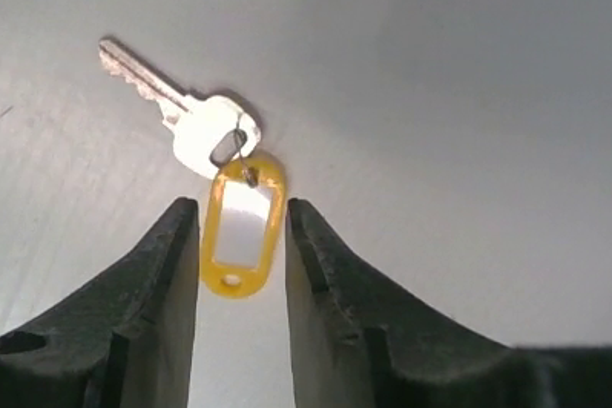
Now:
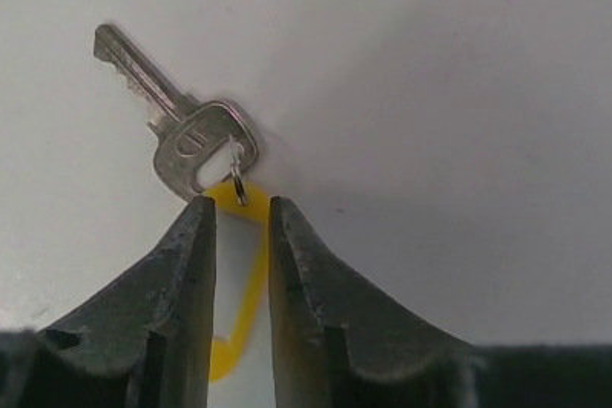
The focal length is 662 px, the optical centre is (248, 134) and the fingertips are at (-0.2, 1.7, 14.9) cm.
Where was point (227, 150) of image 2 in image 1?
[234, 135]
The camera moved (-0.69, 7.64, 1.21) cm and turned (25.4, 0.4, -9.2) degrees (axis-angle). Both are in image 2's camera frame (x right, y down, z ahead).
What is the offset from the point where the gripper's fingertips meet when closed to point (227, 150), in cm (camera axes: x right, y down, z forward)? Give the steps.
Same point in image 1: (234, 135)
Lens distortion: small
Corrected for the turn = (234, 135) rotated by (-25.4, -0.4, 9.2) degrees = (202, 445)
Shift in y = 445 - 150 = 295 px
Pixels from centre = 445 - 134 = 311 px
Depth = (focal length × move down - pixels from centre × move ahead) / shift = (662 × 7.64 - 311 × 1.21) / 295 = (5057.68 - 376.31) / 295 = 4681.37 / 295 = 15.9 cm
Right of the camera = (x - centre x) × depth / focal length = (227 - 248) × 15.9 / 662 = -0.5 cm
Down from the camera = (y - centre y) × depth / focal length = (150 - 134) × 15.9 / 662 = 0.4 cm
From the fingertips = (right, down, depth) - fingertips = (-0.5, 0.4, 15.9) - (-0.2, 1.7, 14.9) = (-0.3, -1.3, 1.0) cm
Between the fingers? no
